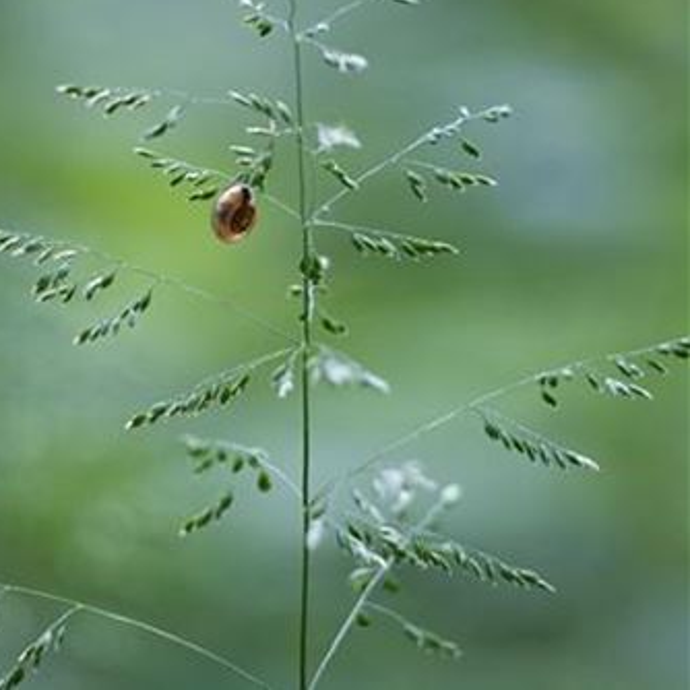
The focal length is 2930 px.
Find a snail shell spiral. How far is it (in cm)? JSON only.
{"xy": [234, 213], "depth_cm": 27.9}
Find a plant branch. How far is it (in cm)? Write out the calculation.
Location: (472, 410)
Edges: (319, 492), (657, 343)
Span in pixels = sqrt((657 - 319)**2 + (492 - 343)**2) = 369 px
Real span ~ 3.4 cm
Depth = focal length * real span / span in pixels = 2930 * 3.4 / 369 = 27.0 cm
